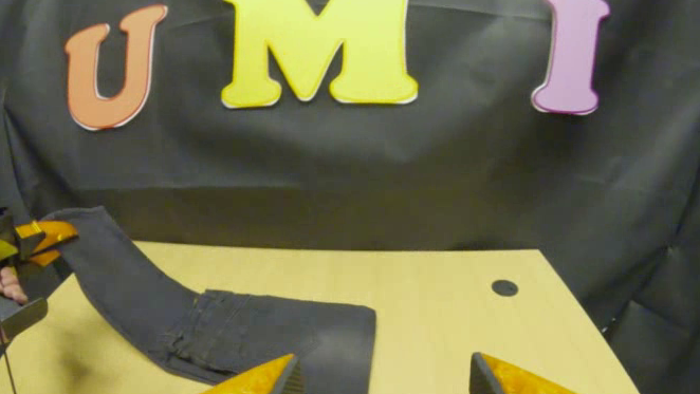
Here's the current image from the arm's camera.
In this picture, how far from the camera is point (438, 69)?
That's 0.537 metres.
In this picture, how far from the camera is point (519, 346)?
That's 0.436 metres.
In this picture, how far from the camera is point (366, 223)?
That's 0.694 metres.
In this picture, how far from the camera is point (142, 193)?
That's 0.680 metres.
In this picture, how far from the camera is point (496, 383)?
That's 0.100 metres.
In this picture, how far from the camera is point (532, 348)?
That's 0.430 metres.
